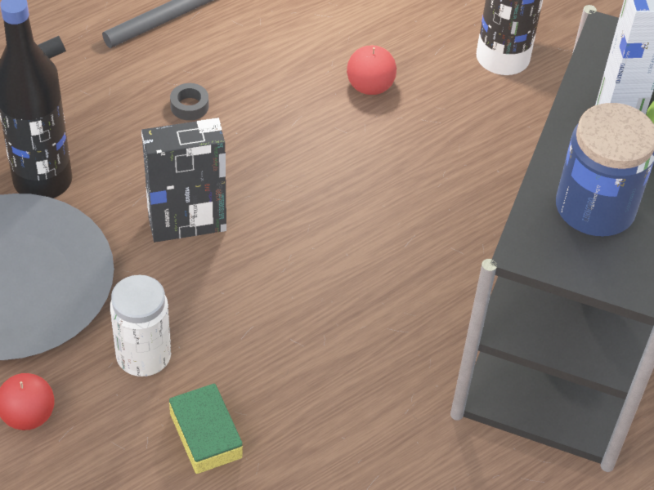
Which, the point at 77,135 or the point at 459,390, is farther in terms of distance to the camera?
the point at 77,135

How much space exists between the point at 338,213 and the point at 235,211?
5.13 inches

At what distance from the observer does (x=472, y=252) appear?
1846 millimetres

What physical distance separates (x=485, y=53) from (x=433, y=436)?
1.993 ft

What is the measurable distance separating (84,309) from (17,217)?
0.17 m

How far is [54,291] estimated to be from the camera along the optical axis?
177.5cm

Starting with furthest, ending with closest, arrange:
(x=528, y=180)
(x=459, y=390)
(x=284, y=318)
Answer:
(x=284, y=318) → (x=459, y=390) → (x=528, y=180)

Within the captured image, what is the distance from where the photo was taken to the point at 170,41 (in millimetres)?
2055

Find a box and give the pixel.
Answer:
(185,179)

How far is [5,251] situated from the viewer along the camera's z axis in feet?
5.93

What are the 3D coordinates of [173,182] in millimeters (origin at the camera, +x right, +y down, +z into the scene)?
(-183, -75, 1752)

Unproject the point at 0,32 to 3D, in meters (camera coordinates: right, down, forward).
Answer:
(-0.456, -0.297, 2.051)

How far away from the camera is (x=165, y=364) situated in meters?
1.71

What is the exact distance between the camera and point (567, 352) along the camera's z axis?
1576 millimetres

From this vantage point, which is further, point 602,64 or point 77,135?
point 77,135

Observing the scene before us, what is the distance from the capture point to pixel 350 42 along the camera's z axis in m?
2.07

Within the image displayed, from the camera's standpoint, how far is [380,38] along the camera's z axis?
81.75 inches

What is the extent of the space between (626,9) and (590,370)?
0.38m
